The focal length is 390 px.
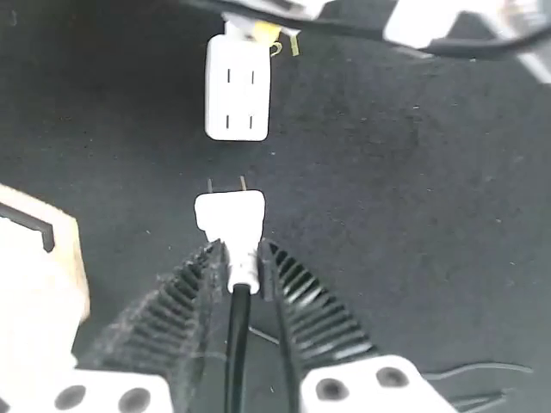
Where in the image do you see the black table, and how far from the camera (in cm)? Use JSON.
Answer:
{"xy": [430, 216], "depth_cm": 27.0}

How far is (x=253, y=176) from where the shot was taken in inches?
8.79

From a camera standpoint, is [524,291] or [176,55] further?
[524,291]

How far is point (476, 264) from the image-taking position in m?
0.297

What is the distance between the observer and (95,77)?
18.5 cm

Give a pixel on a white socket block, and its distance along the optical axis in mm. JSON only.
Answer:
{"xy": [237, 98], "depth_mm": 187}

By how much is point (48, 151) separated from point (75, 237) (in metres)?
0.046

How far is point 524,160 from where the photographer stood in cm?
27.7

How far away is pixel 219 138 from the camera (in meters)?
0.191

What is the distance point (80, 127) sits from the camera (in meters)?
0.190

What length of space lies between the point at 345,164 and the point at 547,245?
200mm

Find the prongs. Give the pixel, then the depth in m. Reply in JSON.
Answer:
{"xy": [244, 183], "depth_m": 0.222}

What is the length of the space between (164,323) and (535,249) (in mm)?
322

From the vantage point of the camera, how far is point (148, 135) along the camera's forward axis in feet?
0.657

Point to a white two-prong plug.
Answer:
[231,216]

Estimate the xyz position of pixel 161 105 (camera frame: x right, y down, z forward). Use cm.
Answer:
(-5.5, -4.8, 19.7)

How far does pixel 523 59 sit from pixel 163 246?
0.826 ft

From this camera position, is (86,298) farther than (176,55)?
Yes

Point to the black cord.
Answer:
(238, 345)

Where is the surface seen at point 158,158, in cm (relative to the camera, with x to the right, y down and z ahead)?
(-5.9, -2.2, 20.5)

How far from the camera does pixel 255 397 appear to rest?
277mm

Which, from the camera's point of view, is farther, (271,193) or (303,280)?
(271,193)
